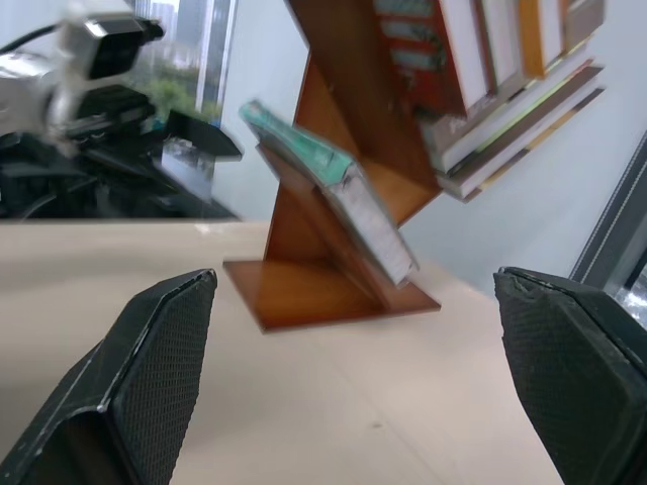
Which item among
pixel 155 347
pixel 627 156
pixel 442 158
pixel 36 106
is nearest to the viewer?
pixel 155 347

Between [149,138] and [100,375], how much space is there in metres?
0.30

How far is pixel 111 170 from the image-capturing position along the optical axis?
30.2 cm

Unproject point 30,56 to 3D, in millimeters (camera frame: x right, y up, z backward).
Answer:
(-230, 150, -315)

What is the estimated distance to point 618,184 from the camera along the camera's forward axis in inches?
29.72

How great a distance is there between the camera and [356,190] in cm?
35.7

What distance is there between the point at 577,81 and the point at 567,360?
1.749 feet

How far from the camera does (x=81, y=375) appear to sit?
2.44 inches

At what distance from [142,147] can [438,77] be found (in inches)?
10.87

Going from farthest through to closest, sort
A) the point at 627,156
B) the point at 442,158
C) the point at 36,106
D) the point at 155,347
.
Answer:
1. the point at 627,156
2. the point at 442,158
3. the point at 36,106
4. the point at 155,347

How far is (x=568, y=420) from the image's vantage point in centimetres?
7.0

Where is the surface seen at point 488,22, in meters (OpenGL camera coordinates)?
(0.148, 0.192, -0.343)

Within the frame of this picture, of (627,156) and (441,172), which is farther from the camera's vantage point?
(627,156)

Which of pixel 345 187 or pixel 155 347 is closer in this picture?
pixel 155 347

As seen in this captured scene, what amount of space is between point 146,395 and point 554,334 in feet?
0.24

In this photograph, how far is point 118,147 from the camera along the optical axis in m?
0.31

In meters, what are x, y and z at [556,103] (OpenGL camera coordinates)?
(0.284, 0.166, -0.470)

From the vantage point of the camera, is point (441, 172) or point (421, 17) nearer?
point (421, 17)

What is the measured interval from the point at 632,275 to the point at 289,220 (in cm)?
69.3

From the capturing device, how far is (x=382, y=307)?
555 millimetres

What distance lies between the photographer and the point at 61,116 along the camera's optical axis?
293mm

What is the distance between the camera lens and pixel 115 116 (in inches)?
12.11

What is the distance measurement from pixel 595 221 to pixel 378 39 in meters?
0.62
